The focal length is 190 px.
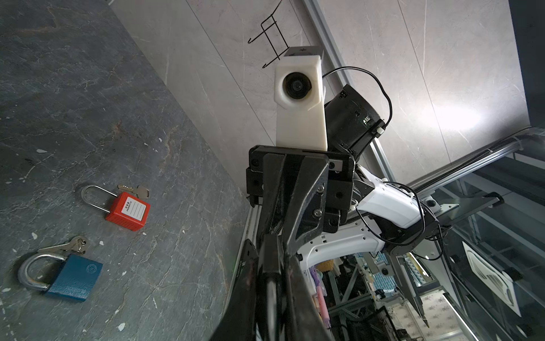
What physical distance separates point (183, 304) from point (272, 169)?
11.60 inches

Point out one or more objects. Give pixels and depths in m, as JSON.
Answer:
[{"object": "blue padlock", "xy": [74, 277], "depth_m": 0.202}, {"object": "red padlock", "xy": [128, 211], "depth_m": 0.279}, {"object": "small dark padlock", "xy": [270, 256], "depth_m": 0.086}]

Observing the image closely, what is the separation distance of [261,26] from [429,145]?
2.191 feet

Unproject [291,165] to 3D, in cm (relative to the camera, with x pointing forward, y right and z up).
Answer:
(16.5, 1.7, -0.3)

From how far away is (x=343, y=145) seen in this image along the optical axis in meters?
0.23

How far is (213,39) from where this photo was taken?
0.59 m

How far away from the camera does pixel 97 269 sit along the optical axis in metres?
0.22

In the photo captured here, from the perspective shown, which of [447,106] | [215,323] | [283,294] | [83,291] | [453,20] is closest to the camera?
[283,294]

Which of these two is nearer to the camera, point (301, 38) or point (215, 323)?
point (215, 323)

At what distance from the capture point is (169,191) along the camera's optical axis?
1.289 feet

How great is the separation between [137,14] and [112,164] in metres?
0.51

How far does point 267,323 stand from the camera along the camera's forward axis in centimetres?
6.2

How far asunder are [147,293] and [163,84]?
0.52 metres

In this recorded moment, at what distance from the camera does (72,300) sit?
197 mm

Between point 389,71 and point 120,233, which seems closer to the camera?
point 120,233

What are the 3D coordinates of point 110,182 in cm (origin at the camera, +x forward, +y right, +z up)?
(29.6, -25.1, -3.0)

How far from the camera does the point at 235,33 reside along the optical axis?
1.903 feet

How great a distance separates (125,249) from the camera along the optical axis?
0.27 metres
